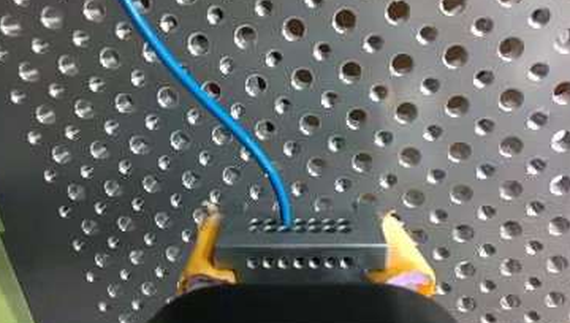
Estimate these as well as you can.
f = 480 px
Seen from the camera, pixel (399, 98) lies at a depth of 19.5 cm.
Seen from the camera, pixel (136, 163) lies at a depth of 22.6 cm.
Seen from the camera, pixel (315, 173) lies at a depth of 21.6 cm.
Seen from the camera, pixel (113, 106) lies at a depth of 21.5 cm.
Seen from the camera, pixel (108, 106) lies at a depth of 21.6 cm.
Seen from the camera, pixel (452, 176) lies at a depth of 20.6 cm.
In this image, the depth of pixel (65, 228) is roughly 24.7 cm.
